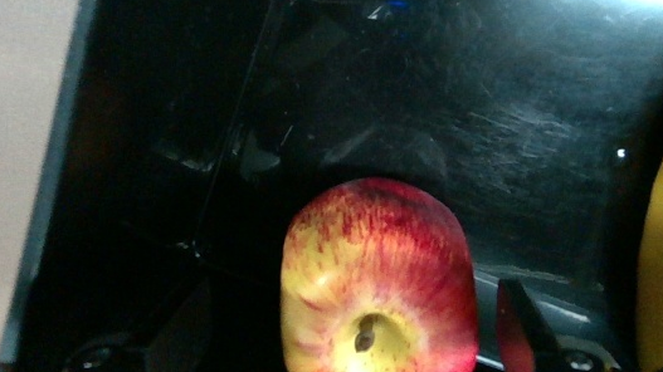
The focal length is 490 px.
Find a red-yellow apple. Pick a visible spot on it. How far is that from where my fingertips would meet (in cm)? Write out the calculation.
Where the fingertips would meet: pixel (353, 306), depth ≈ 16.4 cm
Red-yellow apple: pixel (378, 290), depth ≈ 13.5 cm
Forward = object depth - fingertip depth = 13.5 - 16.4 = -2.9 cm
Right of the fingertips ≈ 0.9 cm
Down from the fingertips ≈ -1.5 cm
Distance = √(forward² + right² + down²) = √((-2.9)² + 0.9² + (-1.5)²) = 3.4 cm
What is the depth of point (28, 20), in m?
0.185
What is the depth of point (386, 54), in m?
0.183
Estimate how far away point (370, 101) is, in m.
0.188
